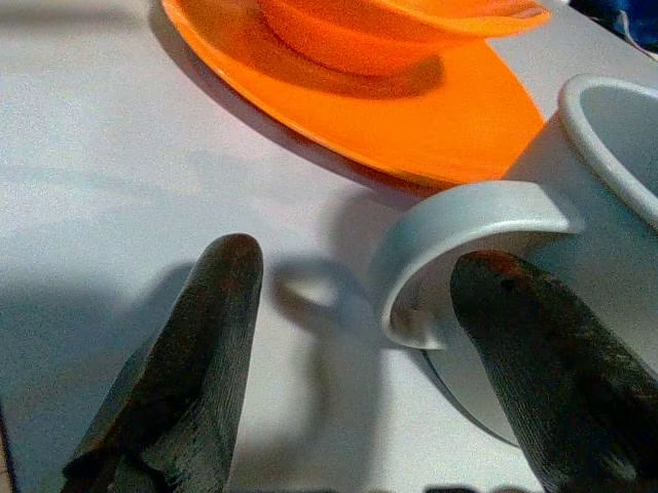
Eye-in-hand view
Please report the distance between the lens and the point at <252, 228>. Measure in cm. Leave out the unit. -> 14.4
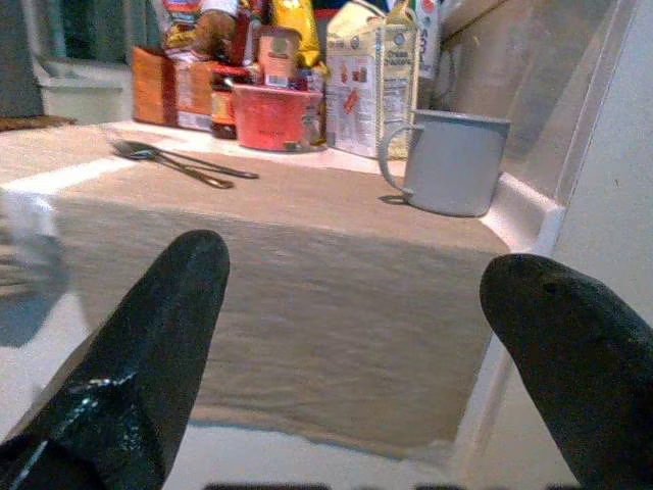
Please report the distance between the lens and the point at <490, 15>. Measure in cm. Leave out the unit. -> 49.9
